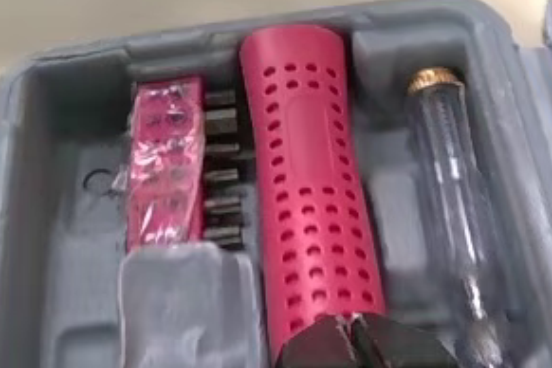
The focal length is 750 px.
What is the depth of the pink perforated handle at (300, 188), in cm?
15.6
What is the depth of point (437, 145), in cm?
16.4
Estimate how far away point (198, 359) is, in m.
0.14
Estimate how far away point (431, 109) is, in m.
0.17
